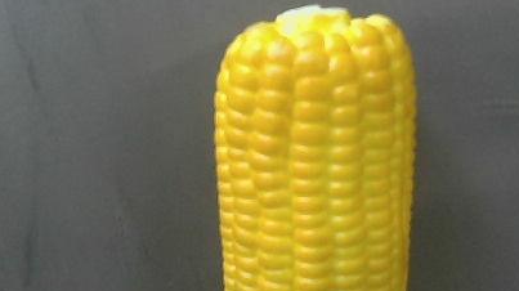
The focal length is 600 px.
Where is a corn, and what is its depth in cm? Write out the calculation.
Pixel: (316, 237)
Edges: (219, 224), (410, 224)
Span in the image = 410 - 219 = 191 px
Physical span ≈ 4.7 cm
Depth = focal length × physical span / span in the image = 600 × 4.7 / 191 = 14.8 cm
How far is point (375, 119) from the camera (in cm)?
13.3
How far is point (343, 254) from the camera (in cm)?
13.7
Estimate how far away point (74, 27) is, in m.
0.172
